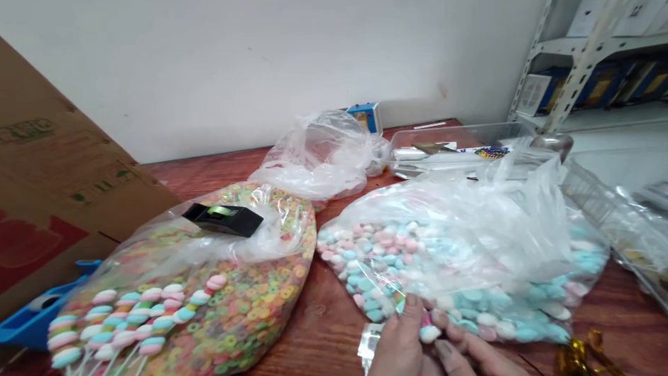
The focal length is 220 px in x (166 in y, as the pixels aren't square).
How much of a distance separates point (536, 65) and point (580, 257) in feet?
3.16

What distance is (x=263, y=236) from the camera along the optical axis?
43.1cm

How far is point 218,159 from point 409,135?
989 millimetres

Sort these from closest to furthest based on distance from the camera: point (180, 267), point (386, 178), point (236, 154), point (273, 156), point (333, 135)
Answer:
1. point (180, 267)
2. point (333, 135)
3. point (386, 178)
4. point (273, 156)
5. point (236, 154)

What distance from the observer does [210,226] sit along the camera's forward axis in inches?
19.81

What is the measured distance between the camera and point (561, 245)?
0.846 feet

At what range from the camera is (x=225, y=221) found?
43.4 cm

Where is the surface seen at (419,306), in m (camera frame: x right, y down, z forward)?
(0.094, 0.174, 0.233)

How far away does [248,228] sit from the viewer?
45.3 cm

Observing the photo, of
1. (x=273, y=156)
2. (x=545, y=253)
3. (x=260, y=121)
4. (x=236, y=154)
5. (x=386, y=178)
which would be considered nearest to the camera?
(x=545, y=253)

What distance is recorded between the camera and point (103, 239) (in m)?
0.62

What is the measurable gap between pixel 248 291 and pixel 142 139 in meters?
1.30

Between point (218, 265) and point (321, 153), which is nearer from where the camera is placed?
point (218, 265)

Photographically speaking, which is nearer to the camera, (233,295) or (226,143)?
(233,295)

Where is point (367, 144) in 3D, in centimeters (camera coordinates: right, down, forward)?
(9.3, -15.9, 61.6)

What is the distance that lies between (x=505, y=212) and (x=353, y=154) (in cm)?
41.4

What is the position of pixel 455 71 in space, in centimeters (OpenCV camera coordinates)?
(48.9, -61.7, 89.0)

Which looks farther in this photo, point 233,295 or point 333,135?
point 333,135

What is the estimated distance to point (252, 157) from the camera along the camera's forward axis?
1206 mm

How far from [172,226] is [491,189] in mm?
708

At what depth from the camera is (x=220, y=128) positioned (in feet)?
3.63

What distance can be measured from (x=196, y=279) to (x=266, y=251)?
17.0cm

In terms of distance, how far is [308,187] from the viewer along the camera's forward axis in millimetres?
473
